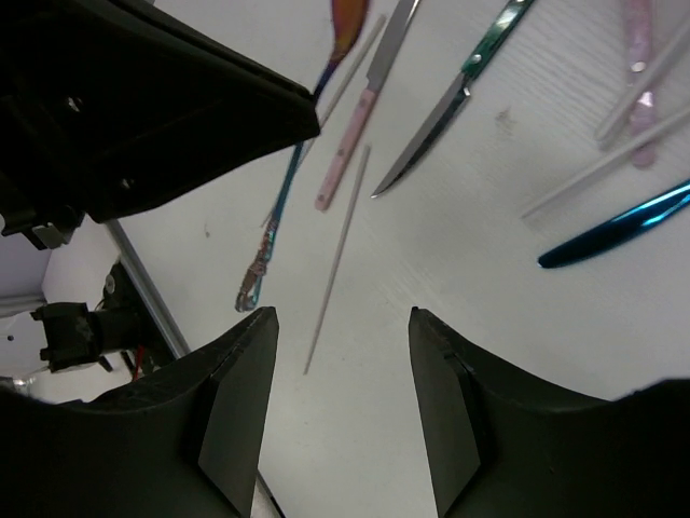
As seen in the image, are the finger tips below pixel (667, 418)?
No
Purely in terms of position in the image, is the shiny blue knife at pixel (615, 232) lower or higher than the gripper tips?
Higher
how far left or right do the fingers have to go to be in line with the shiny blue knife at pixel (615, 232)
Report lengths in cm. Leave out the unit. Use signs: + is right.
17.2
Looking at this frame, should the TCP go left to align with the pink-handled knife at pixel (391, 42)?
No
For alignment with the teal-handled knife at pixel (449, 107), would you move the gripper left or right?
right
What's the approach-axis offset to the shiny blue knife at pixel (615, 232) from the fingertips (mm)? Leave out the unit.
105
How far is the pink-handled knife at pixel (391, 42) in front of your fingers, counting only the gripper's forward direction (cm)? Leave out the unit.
28.4
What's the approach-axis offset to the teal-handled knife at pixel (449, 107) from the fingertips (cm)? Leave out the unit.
21.8
